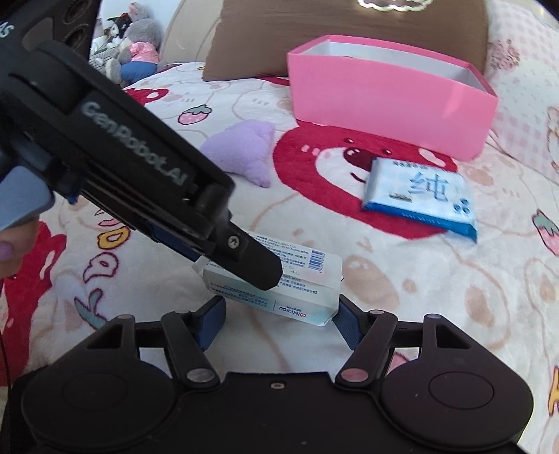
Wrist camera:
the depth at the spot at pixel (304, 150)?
30.2 cm
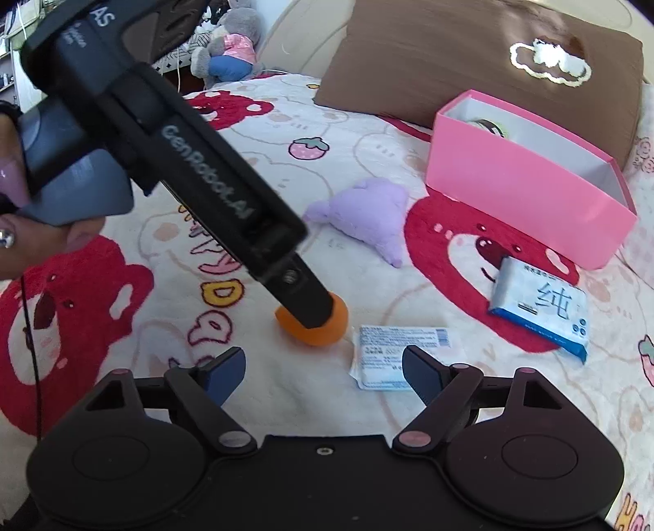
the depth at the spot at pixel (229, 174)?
7.7 cm
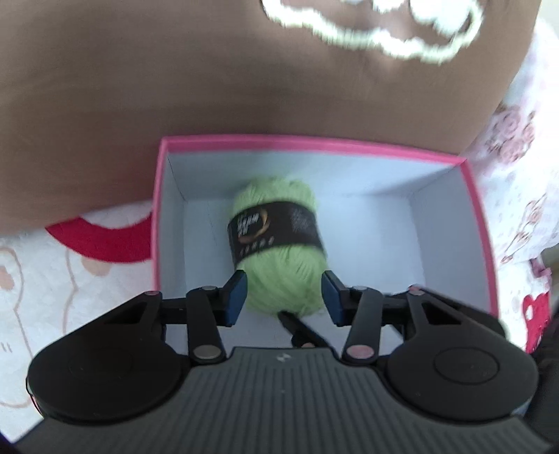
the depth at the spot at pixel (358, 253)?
28.0 cm
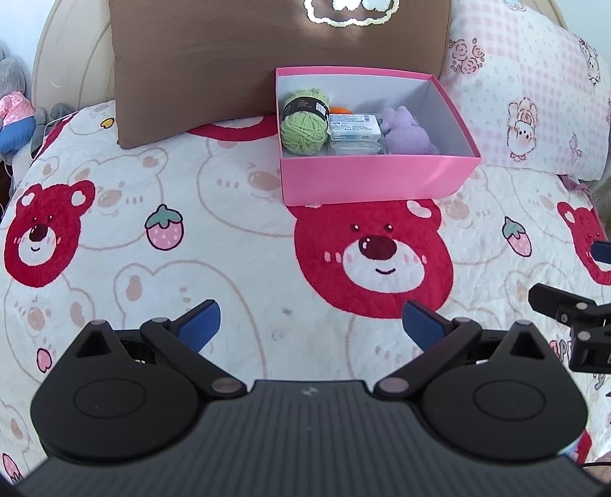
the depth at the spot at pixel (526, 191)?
45.9 cm
